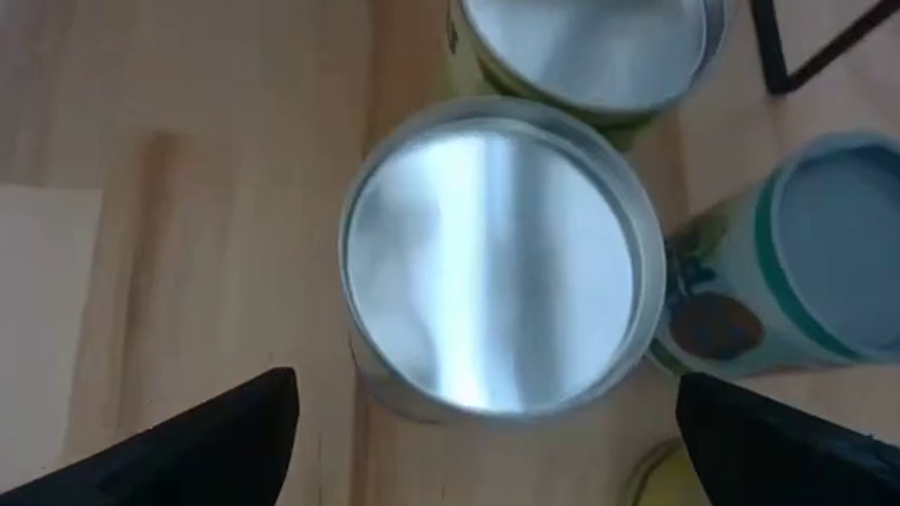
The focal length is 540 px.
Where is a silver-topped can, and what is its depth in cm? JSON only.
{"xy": [599, 57], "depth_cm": 12.4}
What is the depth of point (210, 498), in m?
0.074
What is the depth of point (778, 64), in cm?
25.3
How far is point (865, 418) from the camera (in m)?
0.224
